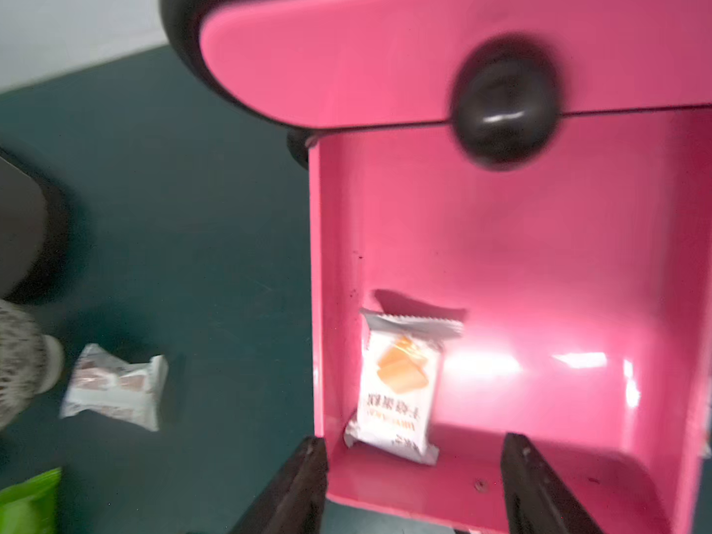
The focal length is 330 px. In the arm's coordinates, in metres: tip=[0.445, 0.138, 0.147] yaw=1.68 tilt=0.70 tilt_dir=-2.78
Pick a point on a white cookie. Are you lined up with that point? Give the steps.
White cookie: pixel (397, 386)
Going straight down, the gripper lands at: (439, 404)
Error right in the image ≈ -0.021 m
Error up in the image ≈ 0.010 m
Image right, in the arm's axes = (cos(yaw), sin(yaw)) = (cos(1.68), sin(1.68)) = (-0.109, 0.994)
Image up, in the arm's axes = (-sin(yaw), cos(yaw)) = (-0.994, -0.109)
Move = error right × image right + error up × image up = -0.021 × (-0.109, 0.994) + 0.010 × (-0.994, -0.109) = (-0.008, -0.022) m
New position = tip + move = (0.445, 0.138) + (-0.008, -0.022) = (0.437, 0.116) m
Distance to move = √((-0.008)² + (-0.022)²) = 0.023 m
Lined up (within 0.02 m)? 0.023 ≥ 0.02, so no
